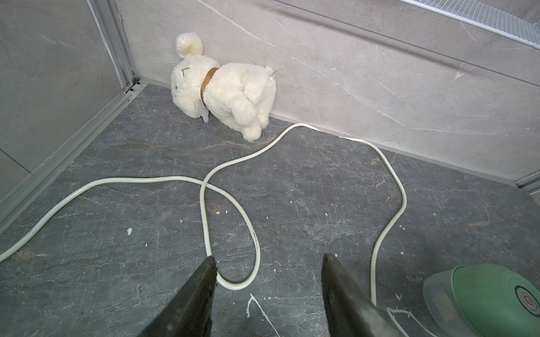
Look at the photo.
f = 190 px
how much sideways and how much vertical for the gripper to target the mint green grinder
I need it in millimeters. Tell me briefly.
Just 271mm to the right and 171mm down.
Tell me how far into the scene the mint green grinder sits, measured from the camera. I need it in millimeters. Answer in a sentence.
I'd say 242mm.
